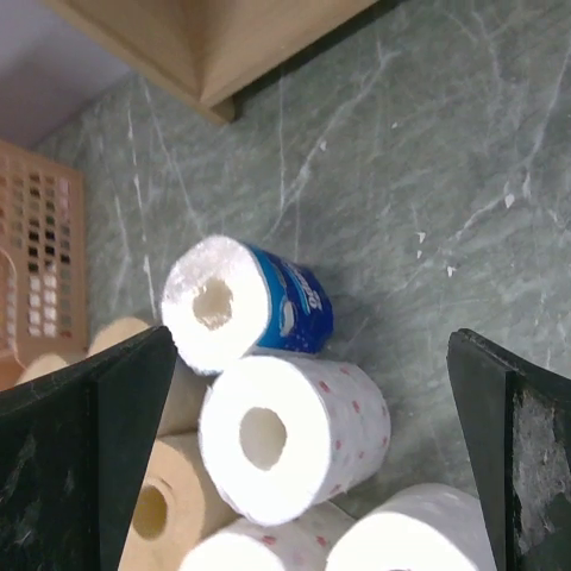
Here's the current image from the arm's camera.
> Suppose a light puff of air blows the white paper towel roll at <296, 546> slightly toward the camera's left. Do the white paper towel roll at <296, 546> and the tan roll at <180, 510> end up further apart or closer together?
closer together
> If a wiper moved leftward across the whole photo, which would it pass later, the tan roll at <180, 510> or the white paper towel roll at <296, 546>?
the tan roll
